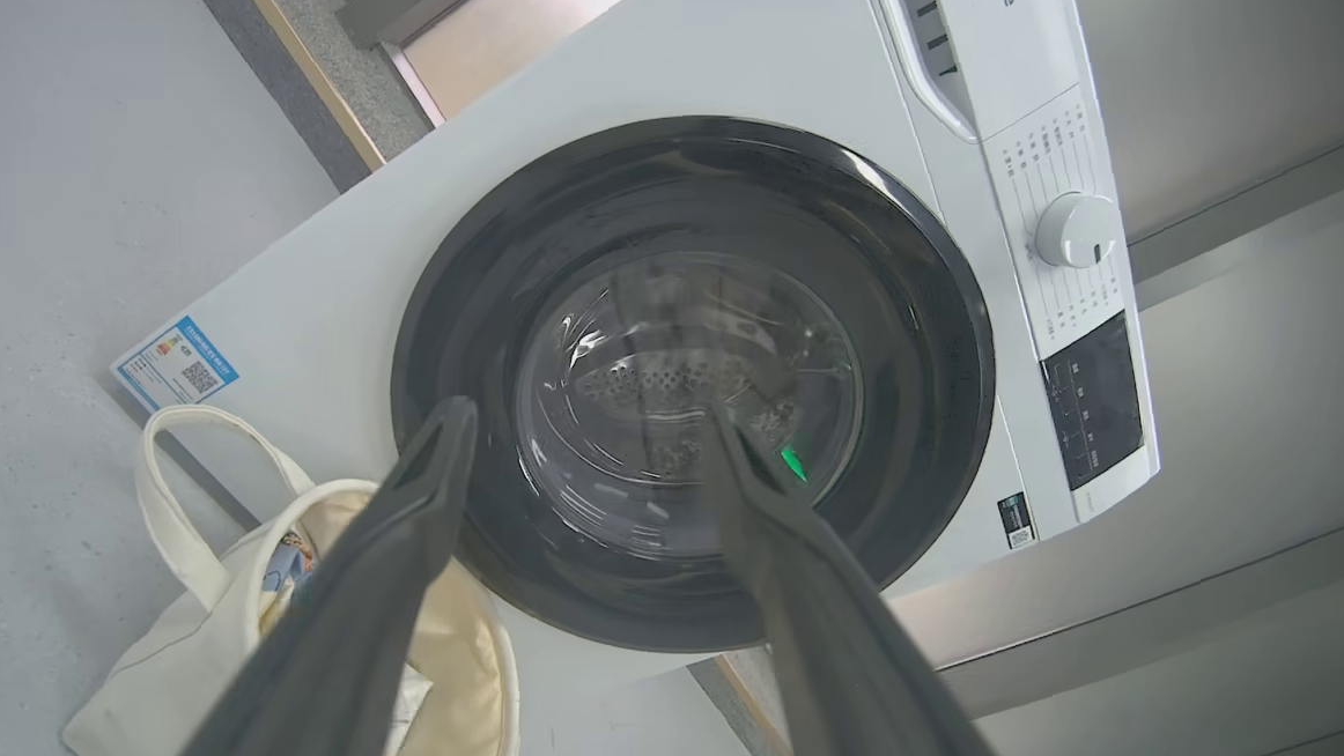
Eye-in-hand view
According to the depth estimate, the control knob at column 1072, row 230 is 39.5 cm from the camera.
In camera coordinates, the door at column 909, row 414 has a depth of 45.1 cm.
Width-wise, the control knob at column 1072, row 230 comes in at 5.7 cm.
